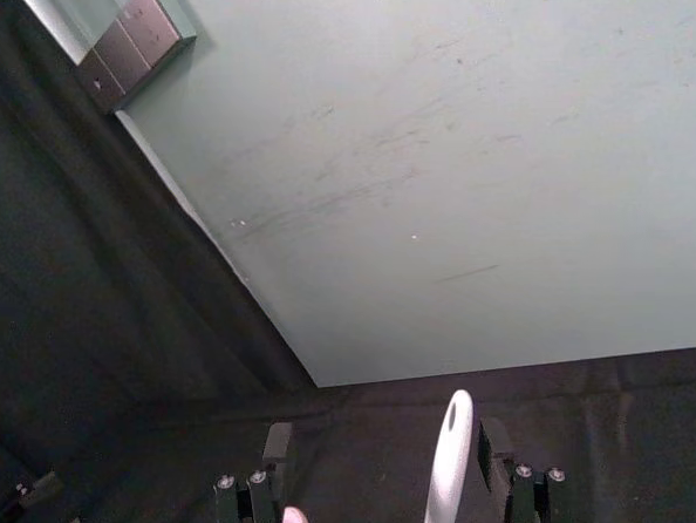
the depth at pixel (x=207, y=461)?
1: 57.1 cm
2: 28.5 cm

1

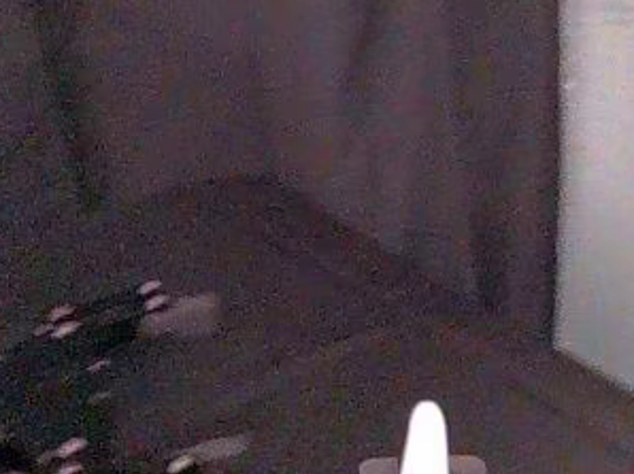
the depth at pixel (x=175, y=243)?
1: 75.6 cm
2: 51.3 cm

1

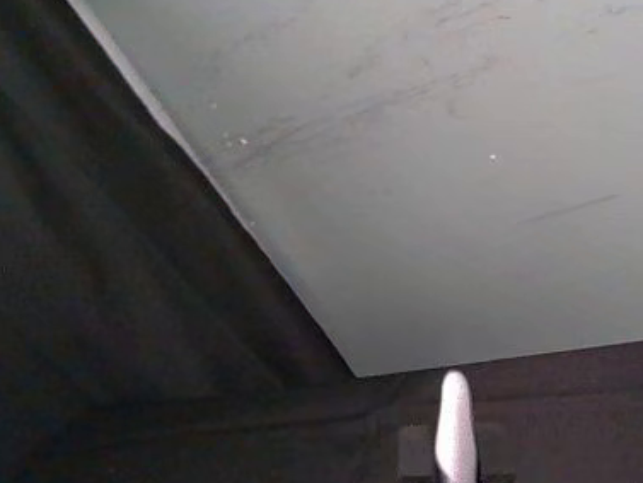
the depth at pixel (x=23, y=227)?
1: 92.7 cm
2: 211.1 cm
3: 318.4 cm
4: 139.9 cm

1

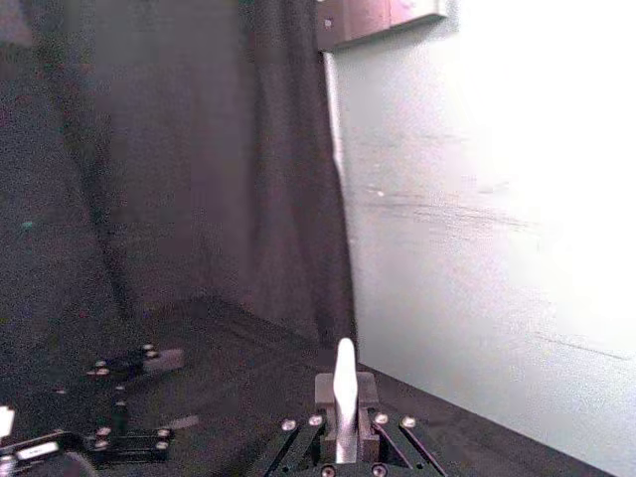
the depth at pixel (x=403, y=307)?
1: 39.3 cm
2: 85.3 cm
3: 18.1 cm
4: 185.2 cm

2

